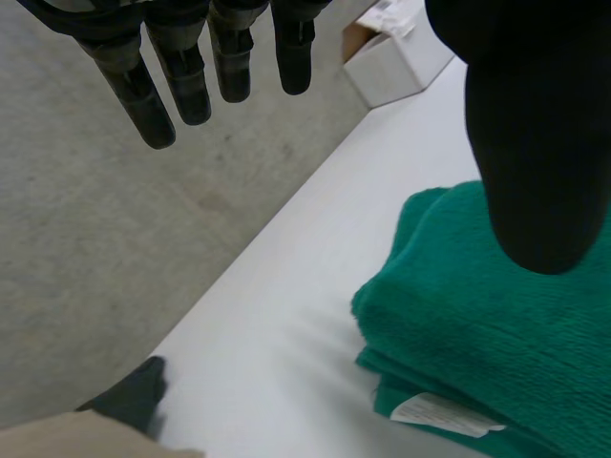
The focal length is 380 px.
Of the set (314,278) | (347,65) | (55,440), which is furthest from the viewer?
(347,65)

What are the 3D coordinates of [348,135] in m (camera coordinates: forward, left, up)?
(0.803, -0.091, 0.207)

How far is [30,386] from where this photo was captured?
0.56 meters

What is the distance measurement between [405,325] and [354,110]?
2.177 feet

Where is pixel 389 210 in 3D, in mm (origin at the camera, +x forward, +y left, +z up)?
(451, -100, 26)

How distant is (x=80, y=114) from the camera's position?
0.57 m

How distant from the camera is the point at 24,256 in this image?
546 millimetres

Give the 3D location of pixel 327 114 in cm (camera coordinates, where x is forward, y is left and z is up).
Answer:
(78.5, -4.5, 24.8)

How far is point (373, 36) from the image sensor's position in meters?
0.73

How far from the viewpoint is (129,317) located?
2.033 ft

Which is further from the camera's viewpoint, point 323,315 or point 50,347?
point 50,347

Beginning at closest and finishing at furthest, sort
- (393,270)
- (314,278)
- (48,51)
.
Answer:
(393,270) → (314,278) → (48,51)

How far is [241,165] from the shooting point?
0.70 meters

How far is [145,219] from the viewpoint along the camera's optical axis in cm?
62.4

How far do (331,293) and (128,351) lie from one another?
1.353 ft

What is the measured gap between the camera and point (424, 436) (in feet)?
0.75

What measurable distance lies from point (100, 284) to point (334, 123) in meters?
0.54

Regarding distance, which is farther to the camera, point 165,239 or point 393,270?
point 165,239

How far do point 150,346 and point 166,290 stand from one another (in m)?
0.10

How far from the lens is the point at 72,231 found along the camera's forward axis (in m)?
0.57

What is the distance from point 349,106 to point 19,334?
0.72m

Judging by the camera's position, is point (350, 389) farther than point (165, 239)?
No

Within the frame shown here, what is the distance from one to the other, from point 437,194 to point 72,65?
571 millimetres
